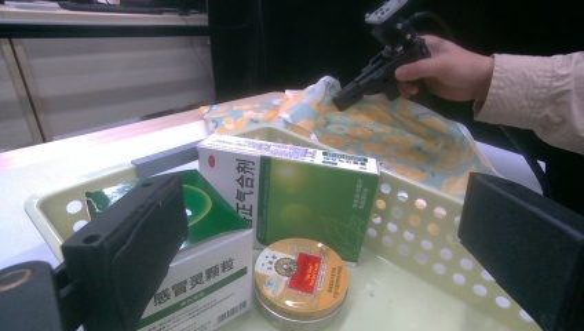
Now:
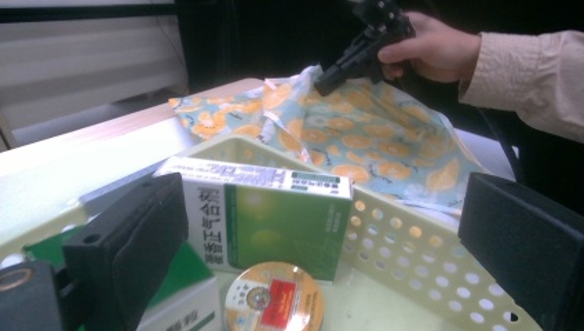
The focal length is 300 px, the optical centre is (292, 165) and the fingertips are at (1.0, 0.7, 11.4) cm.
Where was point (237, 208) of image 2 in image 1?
[270, 181]
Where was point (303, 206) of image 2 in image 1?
[332, 180]
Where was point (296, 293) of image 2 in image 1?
[322, 265]
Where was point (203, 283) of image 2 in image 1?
[241, 232]
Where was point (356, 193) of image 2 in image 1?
[382, 175]
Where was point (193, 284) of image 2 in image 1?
[231, 232]
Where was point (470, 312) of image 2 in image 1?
[495, 296]
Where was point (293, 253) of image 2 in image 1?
[320, 231]
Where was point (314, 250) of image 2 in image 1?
[340, 227]
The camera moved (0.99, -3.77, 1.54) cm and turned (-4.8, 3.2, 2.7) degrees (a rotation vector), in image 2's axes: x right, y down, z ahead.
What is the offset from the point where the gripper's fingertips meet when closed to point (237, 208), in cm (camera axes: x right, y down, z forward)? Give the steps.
Match in image 1: (270, 181)
Lens distortion: small
Without the rotation = (270, 181) rotated by (4.8, -3.2, -2.7) degrees = (253, 157)
Shift in y = 157 - 208 = -51 px
Pixels from centre = 157 - 165 = -8 px
Depth = (focal length · move down - pixels from centre · move ahead) / shift = (300 · (-3.77) - (-8) · 1.54) / (-51) = (-1131 - (-12.32)) / (-51) = -1118.68 / (-51) = 21.9 cm
Right of the camera = (x - centre x) · depth / focal length = (237 - 292) · 21.9 / 300 = -4.0 cm
Down from the camera = (y - centre y) · depth / focal length = (208 - 165) · 21.9 / 300 = 3.1 cm
Offset = (right, down, depth) - fingertips = (-4.0, 3.1, 21.9) - (1.0, 0.7, 11.4) = (-5.0, 2.4, 10.5) cm
Is that point where the fingertips would close? no
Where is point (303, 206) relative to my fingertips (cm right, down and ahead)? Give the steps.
Match in image 1: (332, 180)
Lens distortion: small
Without the rotation = (332, 180) rotated by (4.8, -3.2, -2.7) degrees = (315, 153)
Shift in y = 153 - 206 = -53 px
Pixels from centre = 153 - 165 = -12 px
Depth = (focal length · move down - pixels from centre · move ahead) / shift = (300 · (-3.77) - (-12) · 1.54) / (-53) = (-1131 - (-18.48)) / (-53) = -1112.52 / (-53) = 21.0 cm
Right of the camera = (x - centre x) · depth / focal length = (303 - 292) · 21.0 / 300 = 0.8 cm
Down from the camera = (y - centre y) · depth / focal length = (206 - 165) · 21.0 / 300 = 2.9 cm
Offset = (right, down, depth) - fingertips = (0.8, 2.9, 21.0) - (1.0, 0.7, 11.4) = (-0.2, 2.2, 9.6) cm
Is that point where the fingertips would close? no
